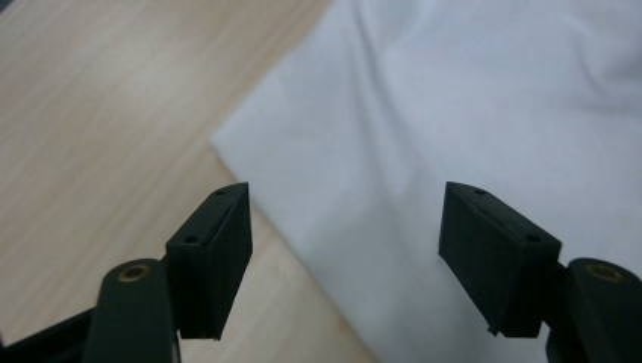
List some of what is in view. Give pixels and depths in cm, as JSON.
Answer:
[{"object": "cloth", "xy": [455, 114], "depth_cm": 15.4}]

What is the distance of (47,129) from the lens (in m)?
0.218

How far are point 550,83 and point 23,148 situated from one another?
1.018 ft

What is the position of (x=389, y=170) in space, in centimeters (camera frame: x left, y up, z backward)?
(-3.2, 0.5, -15.1)

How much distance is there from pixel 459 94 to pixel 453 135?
0.070 feet

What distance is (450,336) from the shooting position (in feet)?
0.428

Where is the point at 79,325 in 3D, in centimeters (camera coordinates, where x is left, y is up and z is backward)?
(4.6, -2.7, -6.2)

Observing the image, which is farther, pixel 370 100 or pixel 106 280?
pixel 370 100

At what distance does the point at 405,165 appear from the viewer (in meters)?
0.151

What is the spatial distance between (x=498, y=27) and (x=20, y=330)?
293mm

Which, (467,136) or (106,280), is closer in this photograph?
(106,280)

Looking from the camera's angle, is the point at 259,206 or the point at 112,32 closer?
the point at 259,206

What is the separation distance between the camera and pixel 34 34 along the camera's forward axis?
0.250 meters

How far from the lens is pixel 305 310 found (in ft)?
0.484

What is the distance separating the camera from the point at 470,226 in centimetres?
8.1

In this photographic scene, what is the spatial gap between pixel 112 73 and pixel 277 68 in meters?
0.119

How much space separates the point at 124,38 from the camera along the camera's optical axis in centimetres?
22.6

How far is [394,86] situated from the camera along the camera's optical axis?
6.46 inches
